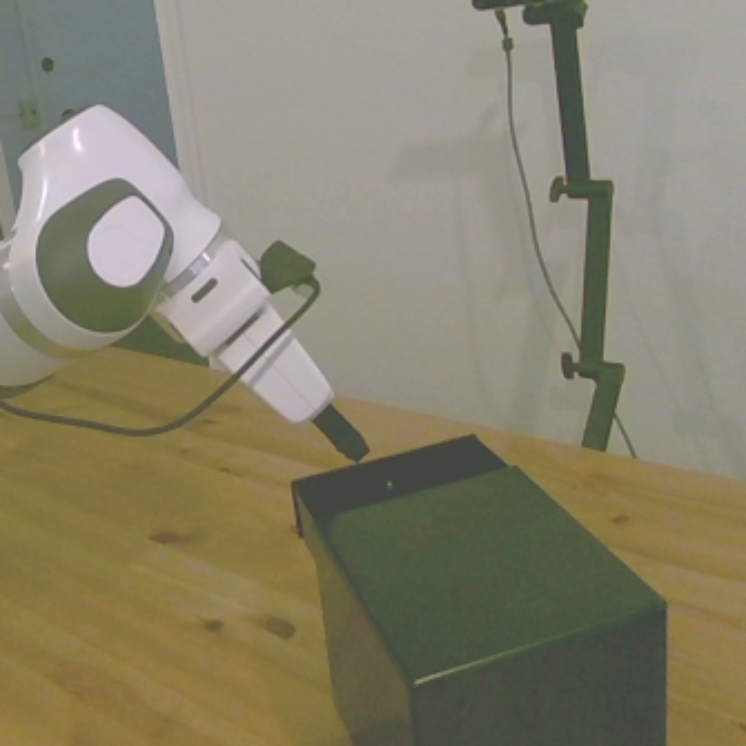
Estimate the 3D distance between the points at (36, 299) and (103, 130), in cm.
13.4
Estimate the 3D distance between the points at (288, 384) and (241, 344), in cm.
4.1
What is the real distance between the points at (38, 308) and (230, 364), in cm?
13.3
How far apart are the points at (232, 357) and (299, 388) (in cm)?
4.9
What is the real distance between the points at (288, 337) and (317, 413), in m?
0.11
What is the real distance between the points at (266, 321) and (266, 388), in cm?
4.4
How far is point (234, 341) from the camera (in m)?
0.58
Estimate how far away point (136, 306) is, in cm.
54.1
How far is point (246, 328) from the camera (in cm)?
58.6
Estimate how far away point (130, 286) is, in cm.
53.6
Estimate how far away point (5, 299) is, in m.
0.54
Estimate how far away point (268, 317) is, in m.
0.58
